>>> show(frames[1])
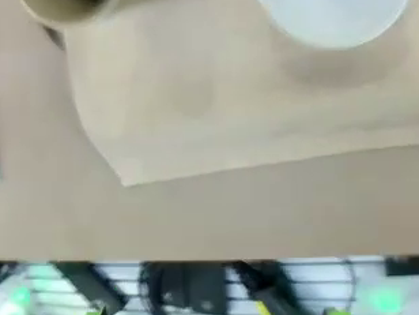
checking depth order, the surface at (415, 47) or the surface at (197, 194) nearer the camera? the surface at (415, 47)
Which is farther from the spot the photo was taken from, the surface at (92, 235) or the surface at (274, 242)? the surface at (92, 235)
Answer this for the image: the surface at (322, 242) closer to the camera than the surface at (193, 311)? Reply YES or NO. YES
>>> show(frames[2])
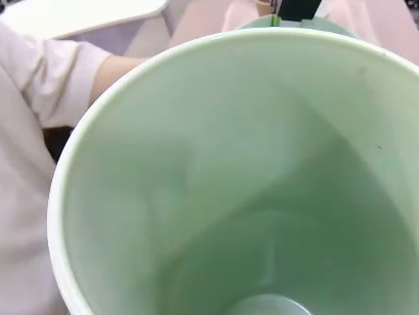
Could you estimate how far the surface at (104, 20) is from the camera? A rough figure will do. 120 centimeters
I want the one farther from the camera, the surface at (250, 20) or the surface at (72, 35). the surface at (72, 35)
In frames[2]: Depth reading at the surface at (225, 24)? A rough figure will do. 87 centimeters
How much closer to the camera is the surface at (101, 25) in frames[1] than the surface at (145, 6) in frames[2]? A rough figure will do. 74 centimeters
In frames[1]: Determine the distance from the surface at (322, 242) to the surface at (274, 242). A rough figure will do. 5 centimeters
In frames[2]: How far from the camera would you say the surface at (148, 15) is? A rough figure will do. 115 centimeters
